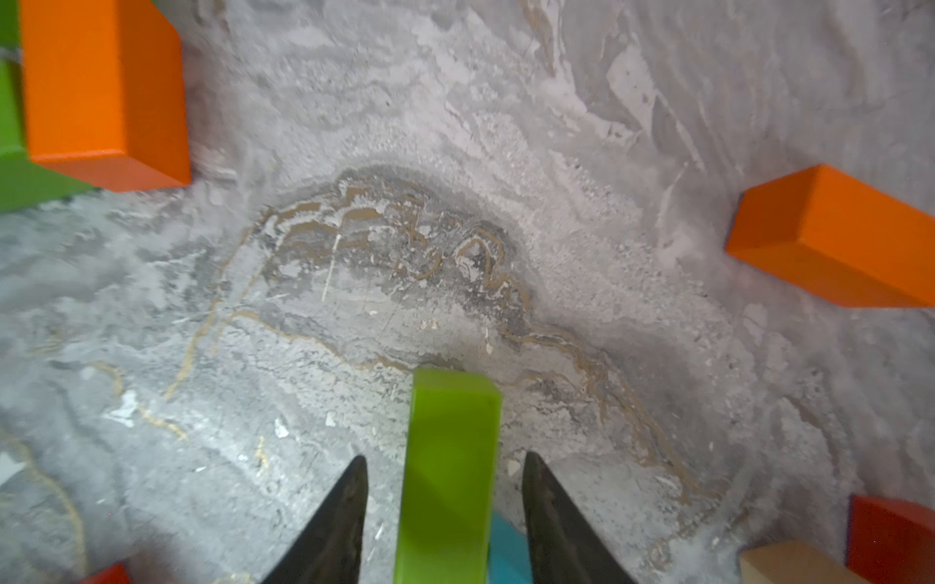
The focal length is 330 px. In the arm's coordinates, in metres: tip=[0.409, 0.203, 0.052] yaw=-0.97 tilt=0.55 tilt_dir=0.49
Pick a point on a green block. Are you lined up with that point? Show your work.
Green block: at (446, 509)
Going straight down, the gripper lands at: (448, 459)
Offset right in the picture ≈ -0.001 m
Offset up in the picture ≈ -0.014 m
Picture right, in the arm's axes = (cos(yaw), sin(yaw)) = (cos(-0.97), sin(-0.97)) = (0.565, -0.825)
Picture up, in the arm's axes = (-sin(yaw), cos(yaw)) = (0.825, 0.565)
Move = offset right × picture right + offset up × picture up = -0.001 × (0.565, -0.825) + (-0.014) × (0.825, 0.565) = (-0.012, -0.007) m
Goal = tip + move = (0.409, 0.203) + (-0.012, -0.007) = (0.397, 0.196) m
Length of the move = √((-0.012)² + (-0.007)²) = 0.014 m
Lined up (within 0.02 m)? 0.014 < 0.02, so yes
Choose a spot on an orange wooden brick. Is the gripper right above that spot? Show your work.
Orange wooden brick: at (823, 232)
Going straight down, the gripper lands at: (448, 459)
Offset right in the picture ≈ 0.135 m
Offset up in the picture ≈ 0.072 m
Picture right, in the arm's axes = (cos(yaw), sin(yaw)) = (cos(-0.97), sin(-0.97)) = (0.565, -0.825)
Picture up, in the arm's axes = (-sin(yaw), cos(yaw)) = (0.825, 0.565)
Move = offset right × picture right + offset up × picture up = 0.135 × (0.565, -0.825) + 0.072 × (0.825, 0.565) = (0.136, -0.071) m
Goal = tip + move = (0.409, 0.203) + (0.136, -0.071) = (0.545, 0.132) m
Length of the move = √(0.136² + (-0.071)²) = 0.153 m
Lined up (within 0.02 m)? 0.153 ≥ 0.02, so no
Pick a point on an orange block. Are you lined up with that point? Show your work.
Orange block: at (102, 49)
Going straight down, the gripper lands at: (448, 459)
Offset right in the picture ≈ -0.112 m
Offset up in the picture ≈ 0.122 m
Picture right, in the arm's axes = (cos(yaw), sin(yaw)) = (cos(-0.97), sin(-0.97)) = (0.565, -0.825)
Picture up, in the arm's axes = (-sin(yaw), cos(yaw)) = (0.825, 0.565)
Move = offset right × picture right + offset up × picture up = -0.112 × (0.565, -0.825) + 0.122 × (0.825, 0.565) = (0.037, 0.161) m
Goal = tip + move = (0.409, 0.203) + (0.037, 0.161) = (0.446, 0.364) m
Length of the move = √(0.037² + 0.161²) = 0.165 m
Lined up (within 0.02 m)? 0.165 ≥ 0.02, so no
